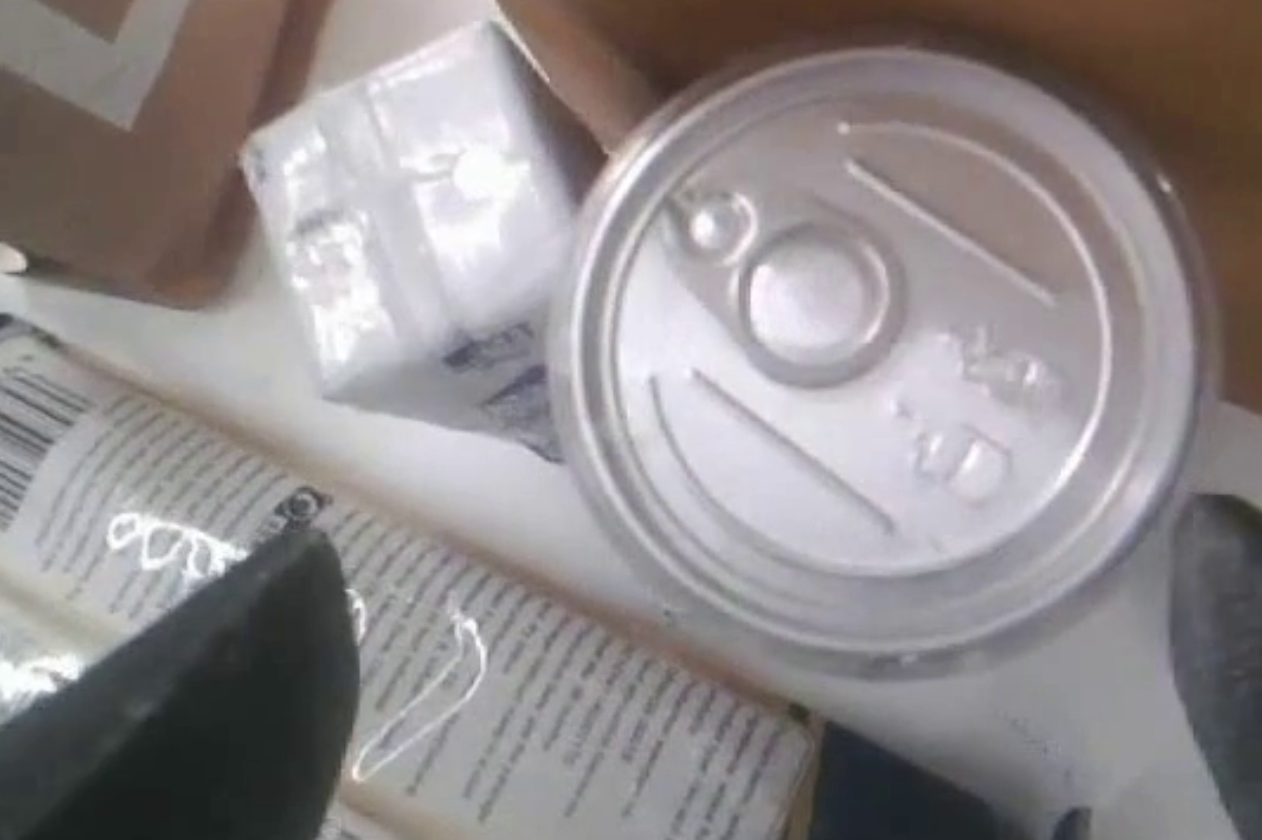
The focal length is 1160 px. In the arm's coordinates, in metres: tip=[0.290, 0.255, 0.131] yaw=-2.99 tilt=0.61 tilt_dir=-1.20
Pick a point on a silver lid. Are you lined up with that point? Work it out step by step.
Silver lid: pixel (881, 346)
Where the gripper would land if lowered straight down: (754, 621)
Error right in the image ~ 0.014 m
Error up in the image ~ 0.030 m
Image right, in the arm's axes = (cos(yaw), sin(yaw)) = (cos(-2.99), sin(-2.99)) = (-0.989, -0.151)
Image up, in the arm's axes = (-sin(yaw), cos(yaw)) = (0.151, -0.989)
Move = error right * image right + error up * image up = 0.014 * (-0.989, -0.151) + 0.030 * (0.151, -0.989) = (-0.009, -0.032) m
Goal = tip + move = (0.290, 0.255) + (-0.009, -0.032) = (0.281, 0.223) m
Length of the move = sqrt((-0.009)**2 + (-0.032)**2) = 0.033 m
Lined up (within 0.02 m)? 0.033 >= 0.02, so no
